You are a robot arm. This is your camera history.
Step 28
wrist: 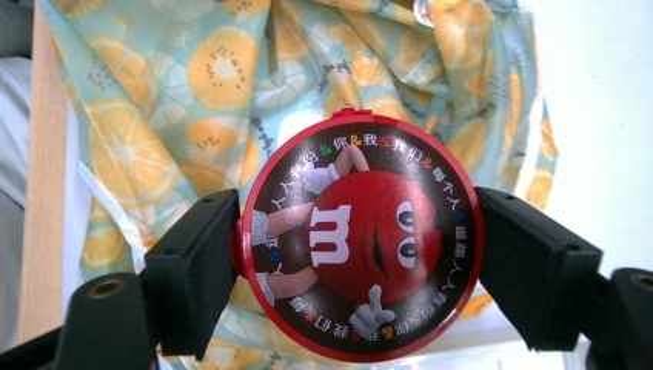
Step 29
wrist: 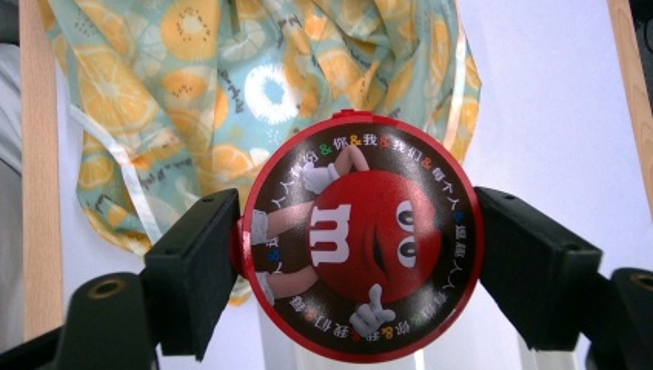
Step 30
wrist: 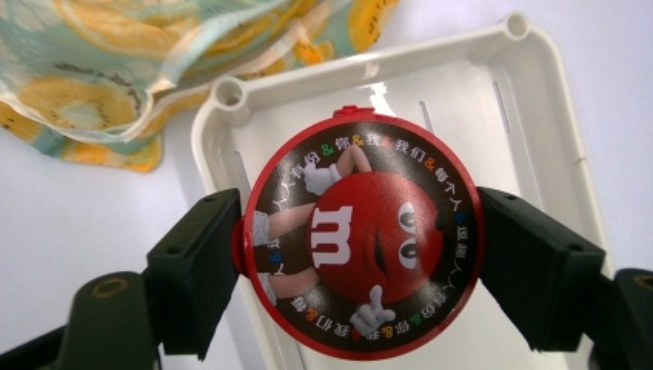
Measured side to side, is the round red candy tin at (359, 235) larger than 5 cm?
Yes
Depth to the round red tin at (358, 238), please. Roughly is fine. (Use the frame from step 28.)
Approx. 9 cm
